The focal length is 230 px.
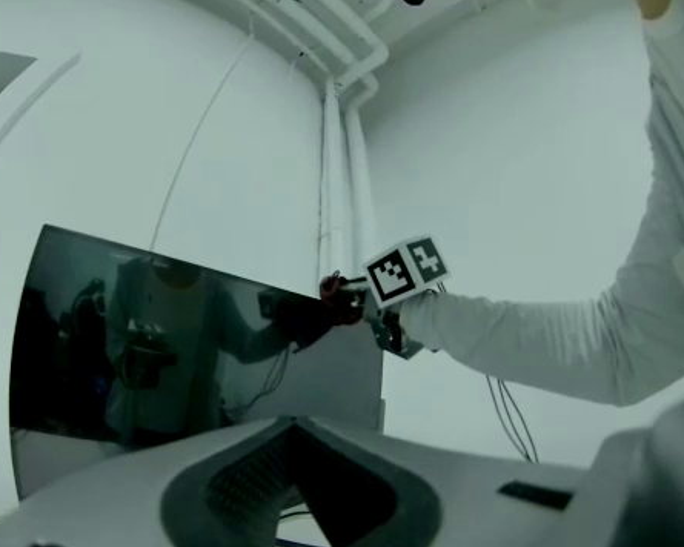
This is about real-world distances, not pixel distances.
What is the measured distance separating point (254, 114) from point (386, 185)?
0.765 metres

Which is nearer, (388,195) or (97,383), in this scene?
(97,383)

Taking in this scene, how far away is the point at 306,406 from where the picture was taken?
1.080 ft

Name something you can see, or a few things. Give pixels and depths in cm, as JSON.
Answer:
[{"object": "dark screen", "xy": [174, 358], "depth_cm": 21.0}]

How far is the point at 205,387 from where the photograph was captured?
22.7cm

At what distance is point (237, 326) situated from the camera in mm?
278

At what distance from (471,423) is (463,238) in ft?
2.289

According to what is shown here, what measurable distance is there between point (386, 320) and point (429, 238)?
12.3cm

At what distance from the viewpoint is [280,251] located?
721 millimetres

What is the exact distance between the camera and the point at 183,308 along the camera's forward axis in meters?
0.232

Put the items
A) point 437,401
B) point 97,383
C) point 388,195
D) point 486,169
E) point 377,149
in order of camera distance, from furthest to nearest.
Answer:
1. point 377,149
2. point 388,195
3. point 486,169
4. point 437,401
5. point 97,383

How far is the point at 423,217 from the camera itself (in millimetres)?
1089

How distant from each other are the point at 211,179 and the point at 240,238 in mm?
200

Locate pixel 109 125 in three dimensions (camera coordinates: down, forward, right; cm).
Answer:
(-41.5, 36.8, -56.0)

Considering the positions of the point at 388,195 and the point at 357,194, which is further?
the point at 388,195

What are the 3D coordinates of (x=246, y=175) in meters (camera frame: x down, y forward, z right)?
(-0.325, 0.690, -0.295)

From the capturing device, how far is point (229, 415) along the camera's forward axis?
0.787ft

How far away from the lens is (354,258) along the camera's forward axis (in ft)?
3.179
